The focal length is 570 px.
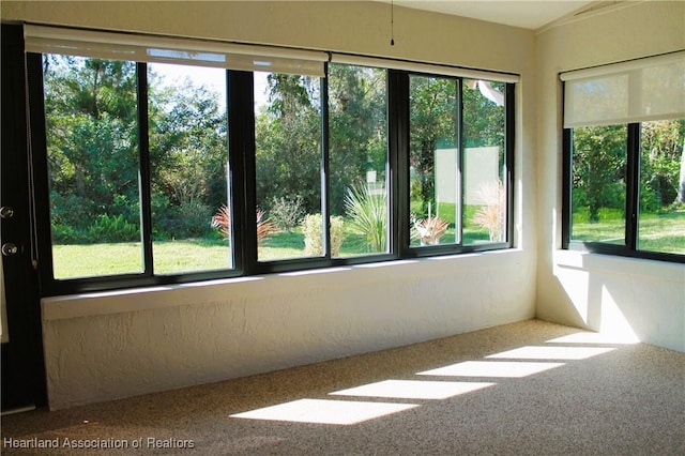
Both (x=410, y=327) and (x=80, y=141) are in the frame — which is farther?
(x=410, y=327)

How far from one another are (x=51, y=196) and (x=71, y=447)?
1.40 meters

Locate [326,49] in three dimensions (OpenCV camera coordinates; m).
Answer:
(-0.11, -1.26, 4.00)

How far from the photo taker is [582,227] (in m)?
4.88

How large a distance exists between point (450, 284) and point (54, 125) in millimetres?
3103

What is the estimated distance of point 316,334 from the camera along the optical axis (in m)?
4.07

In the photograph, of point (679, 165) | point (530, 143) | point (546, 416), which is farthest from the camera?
point (530, 143)

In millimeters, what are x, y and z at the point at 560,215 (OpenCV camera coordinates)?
(1914, -108, 4980)

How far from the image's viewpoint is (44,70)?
321 cm

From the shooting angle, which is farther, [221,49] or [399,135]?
[399,135]

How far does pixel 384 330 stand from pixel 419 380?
29.1 inches

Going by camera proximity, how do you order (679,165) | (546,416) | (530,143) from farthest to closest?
(530,143) → (679,165) → (546,416)

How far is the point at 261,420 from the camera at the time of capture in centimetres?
310

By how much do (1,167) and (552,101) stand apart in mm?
4202

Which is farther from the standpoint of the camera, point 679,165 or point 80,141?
point 679,165

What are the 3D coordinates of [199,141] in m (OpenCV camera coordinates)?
(-0.93, -0.56, 3.69)

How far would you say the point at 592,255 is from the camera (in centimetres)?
470

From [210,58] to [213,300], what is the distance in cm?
154

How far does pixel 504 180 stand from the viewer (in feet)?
16.7

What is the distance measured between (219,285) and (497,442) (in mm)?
1912

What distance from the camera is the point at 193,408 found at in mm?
3283

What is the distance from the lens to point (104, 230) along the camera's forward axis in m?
3.45

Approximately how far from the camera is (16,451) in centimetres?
277
